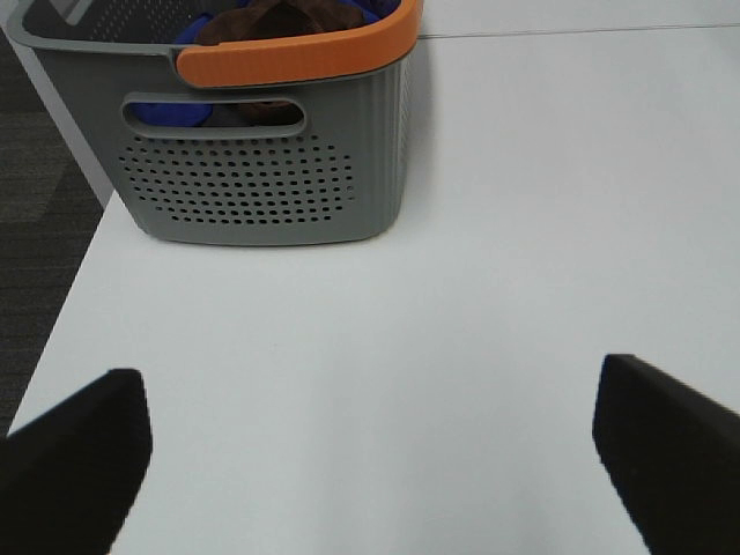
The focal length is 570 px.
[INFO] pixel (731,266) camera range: 448 mm
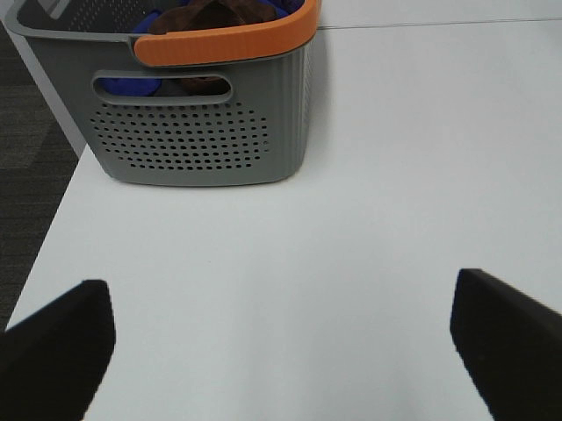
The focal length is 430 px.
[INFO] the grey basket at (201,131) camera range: 414 mm
